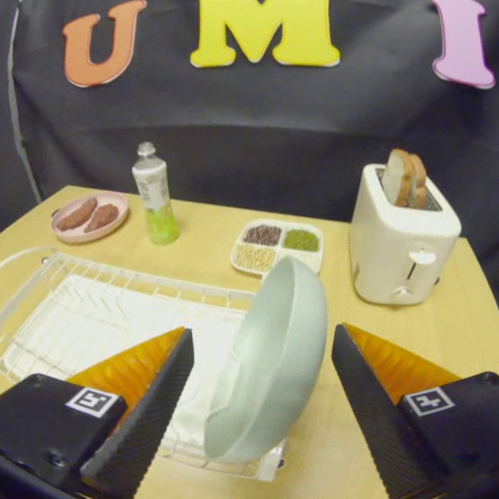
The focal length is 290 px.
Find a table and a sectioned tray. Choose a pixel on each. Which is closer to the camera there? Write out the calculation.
Table: at (452, 320), depth ≈ 36.5 cm
Sectioned tray: at (278, 245), depth ≈ 54.7 cm
Depths: 36.5 < 54.7
Answer: table
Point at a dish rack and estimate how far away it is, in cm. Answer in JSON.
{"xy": [82, 315], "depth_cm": 36.5}
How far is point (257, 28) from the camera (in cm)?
51.0
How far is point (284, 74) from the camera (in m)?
0.573
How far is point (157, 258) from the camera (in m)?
0.518
